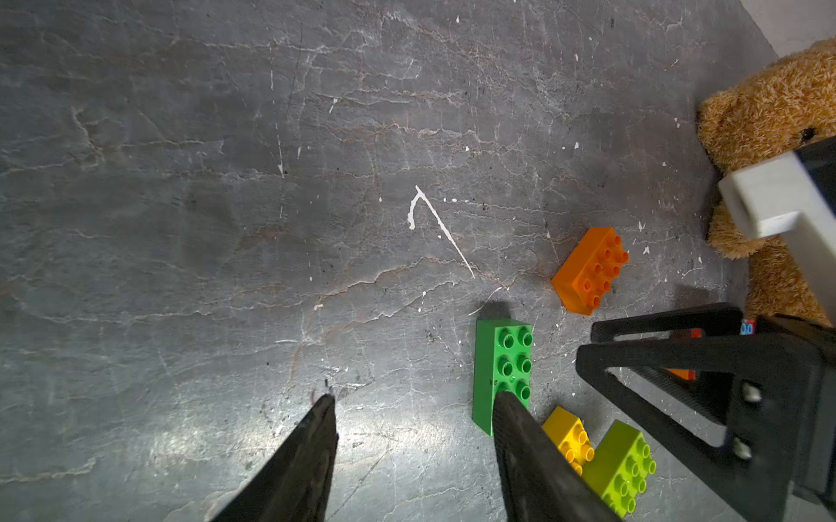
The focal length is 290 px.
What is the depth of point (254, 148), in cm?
14.2
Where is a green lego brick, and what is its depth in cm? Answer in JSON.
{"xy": [503, 336], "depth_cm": 18.0}
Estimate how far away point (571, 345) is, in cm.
24.0
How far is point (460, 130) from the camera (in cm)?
19.3
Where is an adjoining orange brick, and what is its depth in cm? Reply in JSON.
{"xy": [584, 278], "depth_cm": 21.6}
